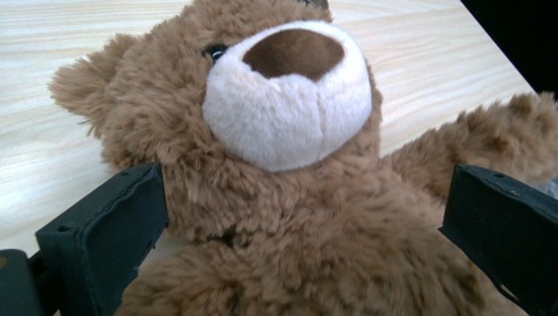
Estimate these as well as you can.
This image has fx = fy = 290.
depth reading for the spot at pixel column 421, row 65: 31.3 cm
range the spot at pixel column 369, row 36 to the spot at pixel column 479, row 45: 17.3 cm
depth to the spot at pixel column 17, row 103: 17.8 cm
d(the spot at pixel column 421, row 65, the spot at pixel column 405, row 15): 7.7 cm
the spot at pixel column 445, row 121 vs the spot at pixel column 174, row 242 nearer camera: The spot at pixel column 174, row 242
